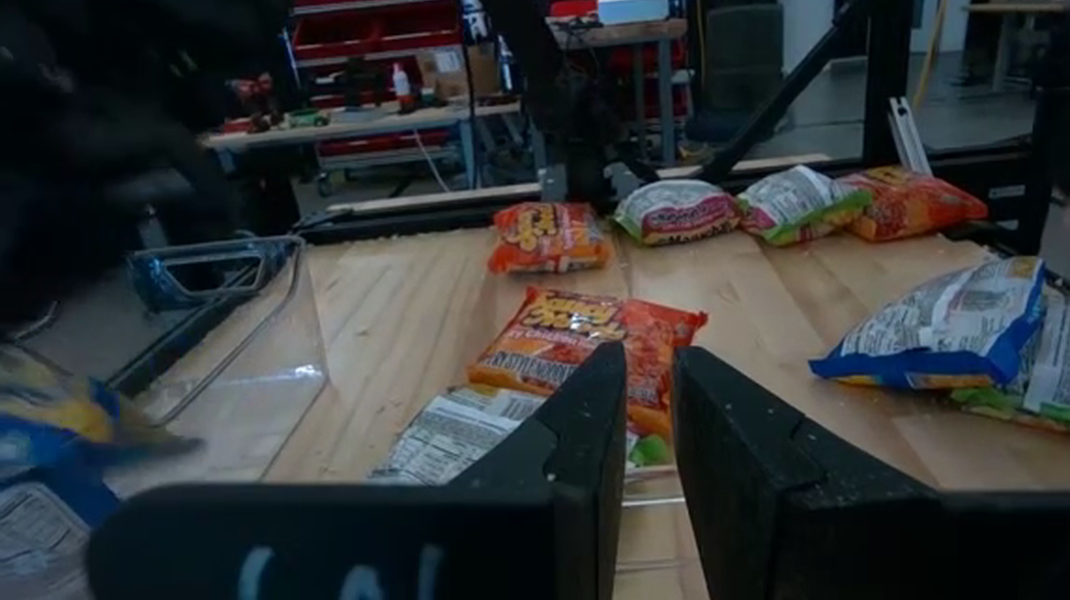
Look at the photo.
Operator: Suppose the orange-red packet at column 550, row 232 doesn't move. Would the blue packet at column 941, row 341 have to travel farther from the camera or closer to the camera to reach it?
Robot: Farther.
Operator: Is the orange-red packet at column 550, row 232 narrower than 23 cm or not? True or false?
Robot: True.
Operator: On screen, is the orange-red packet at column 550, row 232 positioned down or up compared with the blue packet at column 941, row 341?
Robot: Up.
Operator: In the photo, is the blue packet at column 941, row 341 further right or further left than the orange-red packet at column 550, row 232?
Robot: Right.
